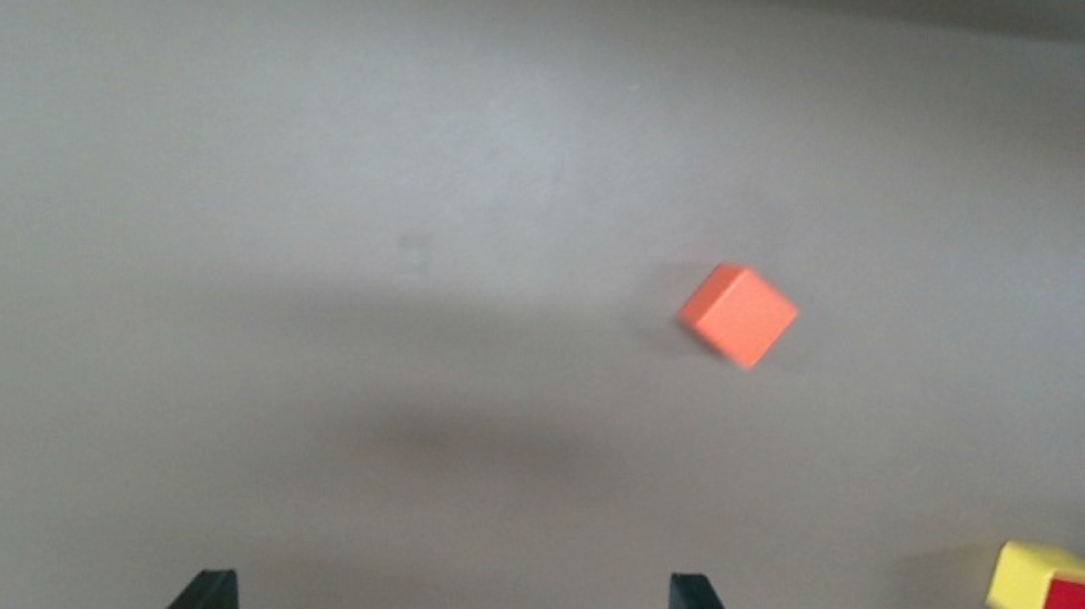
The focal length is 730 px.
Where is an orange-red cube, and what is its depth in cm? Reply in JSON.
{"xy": [736, 315], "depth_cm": 49.1}
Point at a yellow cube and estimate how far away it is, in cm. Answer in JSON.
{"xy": [1025, 579], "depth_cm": 54.3}
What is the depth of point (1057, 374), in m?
0.548
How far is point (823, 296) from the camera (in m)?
0.535
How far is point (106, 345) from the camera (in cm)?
52.8
